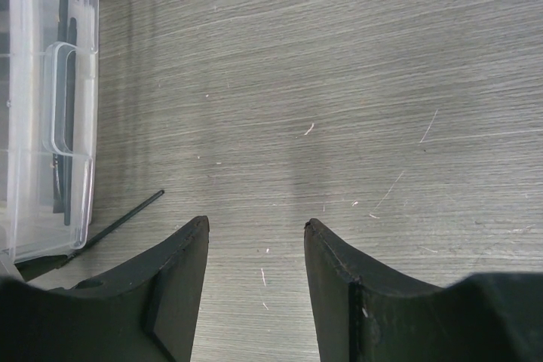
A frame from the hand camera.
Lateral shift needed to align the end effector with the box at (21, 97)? 15.9 cm left.
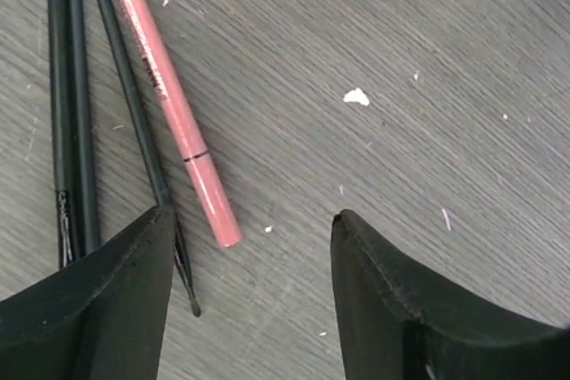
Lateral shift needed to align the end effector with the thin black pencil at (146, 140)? 3.9 cm left.
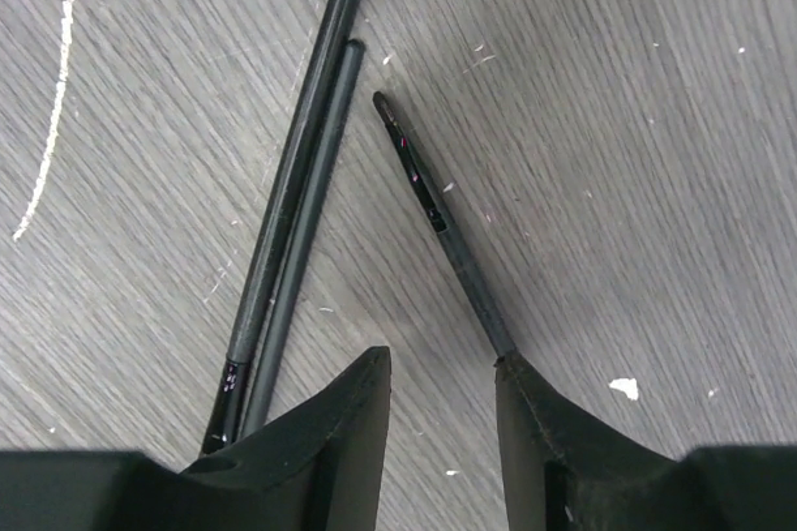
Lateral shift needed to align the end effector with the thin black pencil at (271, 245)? 4.5 cm left.
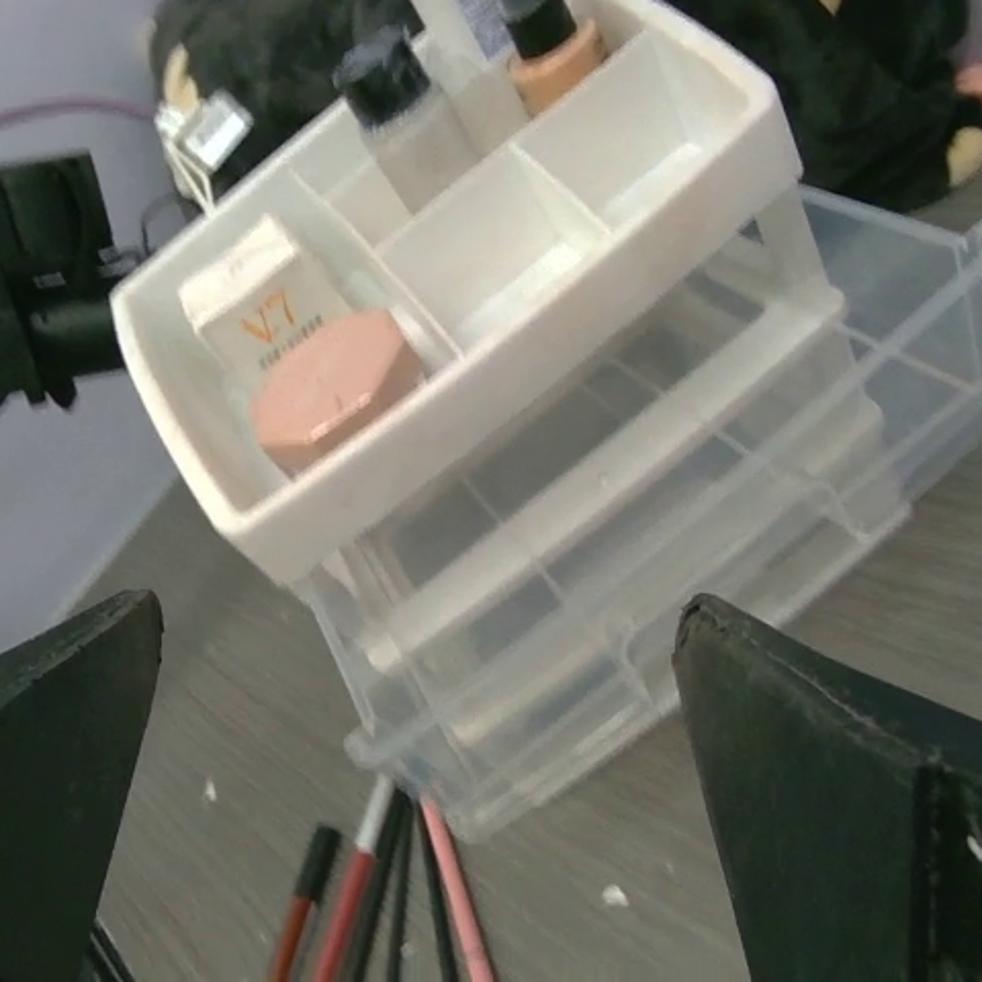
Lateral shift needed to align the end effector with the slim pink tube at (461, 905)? 1.8 cm right.
